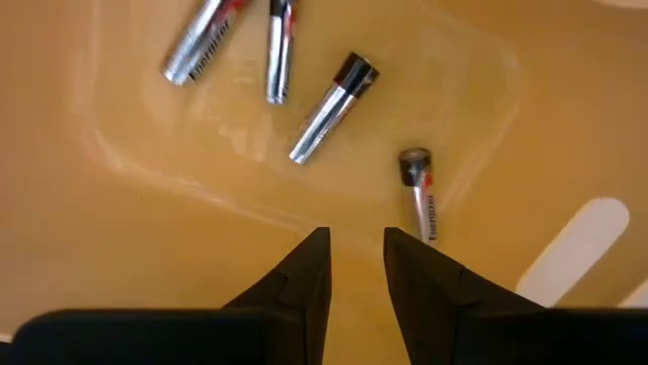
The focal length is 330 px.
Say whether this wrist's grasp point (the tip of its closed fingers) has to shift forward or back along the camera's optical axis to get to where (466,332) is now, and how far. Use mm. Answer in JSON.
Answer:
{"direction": "back", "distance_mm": 52}

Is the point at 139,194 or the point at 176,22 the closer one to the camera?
the point at 176,22

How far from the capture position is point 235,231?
0.178m

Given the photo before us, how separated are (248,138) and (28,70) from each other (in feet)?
0.310

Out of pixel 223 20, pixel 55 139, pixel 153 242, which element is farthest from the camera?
pixel 153 242

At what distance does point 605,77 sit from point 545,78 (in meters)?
0.029

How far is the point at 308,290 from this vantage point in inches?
2.62

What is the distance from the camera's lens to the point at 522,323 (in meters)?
0.044

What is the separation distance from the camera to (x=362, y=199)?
0.564 ft

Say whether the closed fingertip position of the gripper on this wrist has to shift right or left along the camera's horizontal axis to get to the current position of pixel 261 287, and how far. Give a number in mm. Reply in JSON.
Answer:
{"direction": "left", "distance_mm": 23}

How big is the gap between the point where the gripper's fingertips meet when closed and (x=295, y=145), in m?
0.064

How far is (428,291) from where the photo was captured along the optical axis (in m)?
0.071

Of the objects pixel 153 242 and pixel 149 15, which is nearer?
pixel 149 15

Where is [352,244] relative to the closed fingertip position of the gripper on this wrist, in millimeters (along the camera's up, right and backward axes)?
(-13, 4, -72)

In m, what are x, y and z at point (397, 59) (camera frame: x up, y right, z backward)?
(0.055, 0.031, -0.141)

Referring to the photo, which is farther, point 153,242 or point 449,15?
point 153,242

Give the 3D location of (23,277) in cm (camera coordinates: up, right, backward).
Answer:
(-4.3, -14.3, -15.3)

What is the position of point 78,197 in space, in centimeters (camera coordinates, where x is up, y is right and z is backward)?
(-0.6, -12.3, -16.1)

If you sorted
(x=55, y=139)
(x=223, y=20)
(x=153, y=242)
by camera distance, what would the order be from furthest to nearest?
1. (x=153, y=242)
2. (x=55, y=139)
3. (x=223, y=20)

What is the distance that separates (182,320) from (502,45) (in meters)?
0.159

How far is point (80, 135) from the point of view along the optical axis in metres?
0.151

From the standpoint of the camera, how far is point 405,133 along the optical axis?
15.7 centimetres

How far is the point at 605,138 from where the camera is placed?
0.164 metres

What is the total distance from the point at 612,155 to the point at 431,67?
0.111m

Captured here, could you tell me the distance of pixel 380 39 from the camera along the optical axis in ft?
0.450

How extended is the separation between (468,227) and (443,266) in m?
0.120

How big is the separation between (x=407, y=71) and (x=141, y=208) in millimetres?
149
